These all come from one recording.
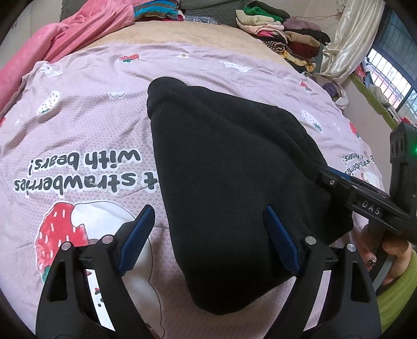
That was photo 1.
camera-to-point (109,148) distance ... 0.164 m
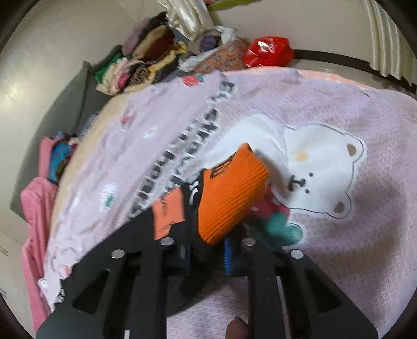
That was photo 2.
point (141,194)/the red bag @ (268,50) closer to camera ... Point (141,194)
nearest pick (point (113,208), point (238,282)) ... Point (238,282)
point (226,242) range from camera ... 0.081 m
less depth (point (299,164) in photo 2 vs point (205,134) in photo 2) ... Point (299,164) in photo 2
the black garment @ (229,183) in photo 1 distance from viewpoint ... 0.130 m
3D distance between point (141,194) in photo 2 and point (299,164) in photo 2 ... 0.176 m
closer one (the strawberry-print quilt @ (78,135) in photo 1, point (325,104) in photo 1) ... The strawberry-print quilt @ (78,135) in photo 1
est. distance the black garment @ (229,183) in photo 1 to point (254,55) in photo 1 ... 0.723 m
